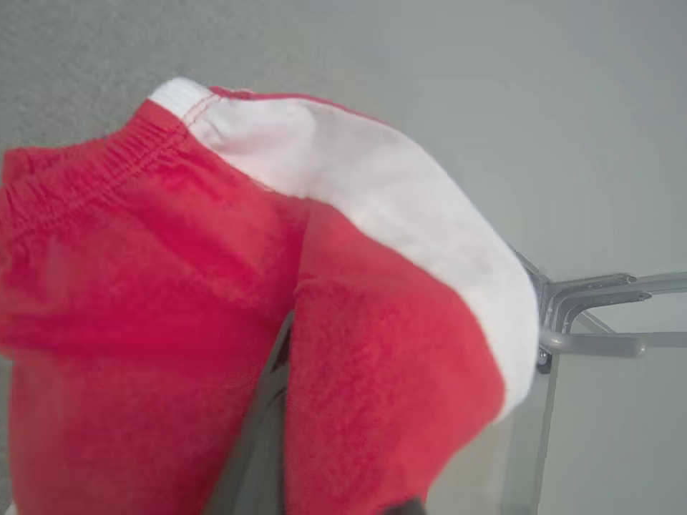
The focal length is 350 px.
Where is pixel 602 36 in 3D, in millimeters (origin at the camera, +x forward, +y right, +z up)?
(400, 270, 231)

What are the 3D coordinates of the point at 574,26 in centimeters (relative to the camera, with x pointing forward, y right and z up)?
(40.2, 24.2, 24.2)

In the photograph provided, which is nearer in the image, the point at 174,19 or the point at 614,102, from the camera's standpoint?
the point at 174,19

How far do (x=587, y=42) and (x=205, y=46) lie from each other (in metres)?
0.405

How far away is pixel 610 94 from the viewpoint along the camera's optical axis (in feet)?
1.449

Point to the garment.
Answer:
[138,286]

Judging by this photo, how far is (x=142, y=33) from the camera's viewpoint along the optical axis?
0.208m

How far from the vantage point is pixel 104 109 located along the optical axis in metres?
0.179

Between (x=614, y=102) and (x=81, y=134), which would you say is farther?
(x=614, y=102)

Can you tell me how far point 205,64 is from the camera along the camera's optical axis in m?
0.226

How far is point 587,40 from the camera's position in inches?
16.04

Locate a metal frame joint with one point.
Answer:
[560, 303]

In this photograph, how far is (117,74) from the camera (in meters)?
0.189

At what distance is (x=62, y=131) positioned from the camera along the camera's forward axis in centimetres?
16.4

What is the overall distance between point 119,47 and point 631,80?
19.92 inches

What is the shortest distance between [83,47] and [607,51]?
49.0 cm

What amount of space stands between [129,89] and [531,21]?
417 millimetres

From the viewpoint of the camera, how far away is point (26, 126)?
0.155m
